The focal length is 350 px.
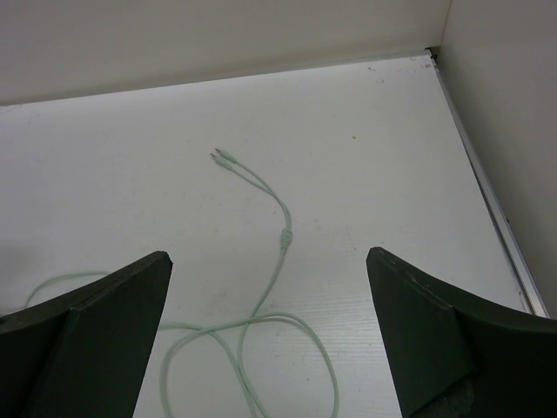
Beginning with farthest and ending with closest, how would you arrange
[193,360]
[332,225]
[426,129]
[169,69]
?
1. [169,69]
2. [426,129]
3. [332,225]
4. [193,360]

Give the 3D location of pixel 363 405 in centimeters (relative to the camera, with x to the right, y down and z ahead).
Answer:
(8.5, 19.9, 35.0)

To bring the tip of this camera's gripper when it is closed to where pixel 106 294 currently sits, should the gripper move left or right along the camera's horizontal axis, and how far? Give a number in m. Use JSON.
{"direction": "left", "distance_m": 0.043}

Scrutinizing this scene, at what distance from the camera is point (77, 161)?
0.611m

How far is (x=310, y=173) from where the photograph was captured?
52.1cm

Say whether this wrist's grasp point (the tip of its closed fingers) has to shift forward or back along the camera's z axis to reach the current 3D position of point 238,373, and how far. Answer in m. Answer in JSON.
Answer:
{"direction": "forward", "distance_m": 0.234}

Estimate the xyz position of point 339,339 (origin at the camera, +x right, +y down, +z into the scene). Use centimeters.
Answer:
(6.8, 14.5, 38.9)

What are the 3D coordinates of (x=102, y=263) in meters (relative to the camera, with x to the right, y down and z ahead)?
(-0.255, 0.074, 0.490)

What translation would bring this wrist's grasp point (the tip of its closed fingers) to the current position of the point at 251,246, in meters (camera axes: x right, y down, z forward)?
(-0.034, 0.029, 0.320)

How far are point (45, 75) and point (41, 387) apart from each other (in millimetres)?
813

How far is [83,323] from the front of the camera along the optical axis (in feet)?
0.275

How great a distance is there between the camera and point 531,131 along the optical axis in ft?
1.335

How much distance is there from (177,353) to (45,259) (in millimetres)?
266

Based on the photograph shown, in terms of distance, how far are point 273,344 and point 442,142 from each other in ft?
1.248

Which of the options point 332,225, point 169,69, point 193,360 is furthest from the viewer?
point 169,69

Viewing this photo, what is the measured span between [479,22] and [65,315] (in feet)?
2.039

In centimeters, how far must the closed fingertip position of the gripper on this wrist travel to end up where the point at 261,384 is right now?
28.3

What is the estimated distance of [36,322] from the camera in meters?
0.073

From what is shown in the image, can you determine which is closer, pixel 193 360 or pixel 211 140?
pixel 193 360

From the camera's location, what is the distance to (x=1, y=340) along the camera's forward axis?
0.198 feet

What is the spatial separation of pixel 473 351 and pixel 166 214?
0.498 m

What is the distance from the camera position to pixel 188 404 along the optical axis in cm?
37.4

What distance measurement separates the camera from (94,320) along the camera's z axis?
89 mm

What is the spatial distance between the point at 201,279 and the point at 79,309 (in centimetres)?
37.9

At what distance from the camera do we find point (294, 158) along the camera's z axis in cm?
54.1

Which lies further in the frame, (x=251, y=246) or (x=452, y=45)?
(x=452, y=45)

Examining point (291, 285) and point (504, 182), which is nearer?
point (291, 285)
